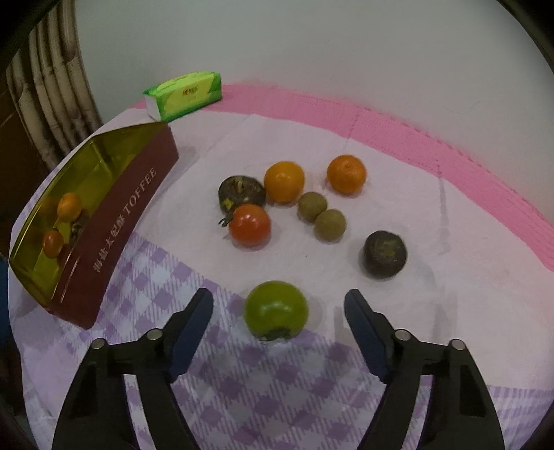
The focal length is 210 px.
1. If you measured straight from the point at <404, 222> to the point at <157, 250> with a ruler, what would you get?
around 8.9 inches
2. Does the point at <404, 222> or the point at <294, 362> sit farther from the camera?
the point at <404, 222>
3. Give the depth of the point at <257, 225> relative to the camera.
around 5.9 inches
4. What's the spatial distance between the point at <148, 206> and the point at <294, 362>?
around 7.7 inches
